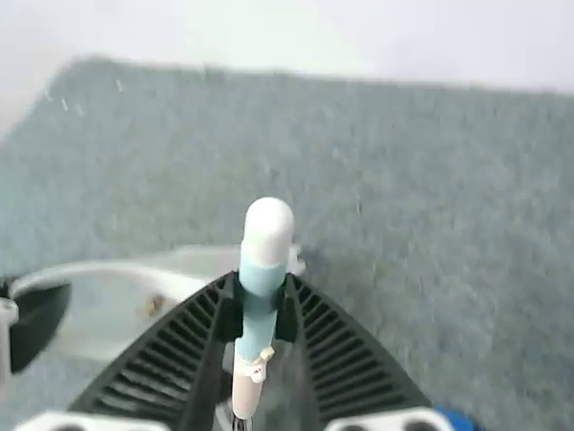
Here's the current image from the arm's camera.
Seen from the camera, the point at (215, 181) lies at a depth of 505 mm.
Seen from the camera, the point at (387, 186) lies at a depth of 450 mm.
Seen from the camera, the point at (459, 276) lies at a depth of 377 mm.
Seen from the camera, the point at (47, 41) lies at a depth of 709 mm.
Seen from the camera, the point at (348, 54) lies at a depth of 544 mm.
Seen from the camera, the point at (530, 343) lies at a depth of 333 mm.
